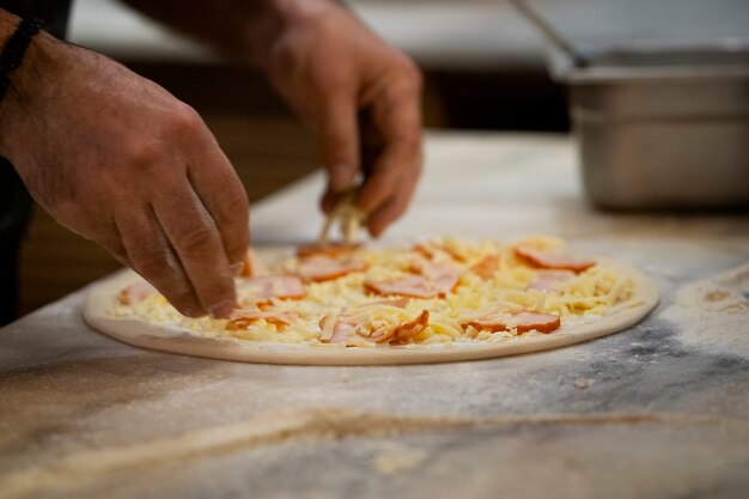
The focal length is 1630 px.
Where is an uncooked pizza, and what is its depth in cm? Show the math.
Position in the image: (391, 304)
Opposite edges: (90, 318), (655, 290)
Apparent span = √((655 − 90)² + (318 − 290)²) = 566 px
Physical span ≈ 32.2 cm
Depth = focal length × physical span ÷ apparent span = 1630 × 32.2 ÷ 566 = 92.7 cm
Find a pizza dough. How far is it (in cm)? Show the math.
Position in the image: (342, 356)
Opposite edges: (84, 317), (634, 322)
Apparent span = √((634 − 84)² + (322 − 317)²) = 550 px
Physical span ≈ 29.3 cm
Depth = focal length × physical span ÷ apparent span = 1630 × 29.3 ÷ 550 = 86.8 cm
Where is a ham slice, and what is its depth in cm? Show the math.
Position in the image: (379, 336)
Opposite edges: (322, 330), (428, 323)
Apparent span = √((428 − 322)² + (330 − 323)²) = 106 px
Physical span ≈ 5.7 cm
Depth = focal length × physical span ÷ apparent span = 1630 × 5.7 ÷ 106 = 87.7 cm
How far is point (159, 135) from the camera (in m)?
0.809
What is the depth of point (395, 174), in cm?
112.7
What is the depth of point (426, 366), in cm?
83.5
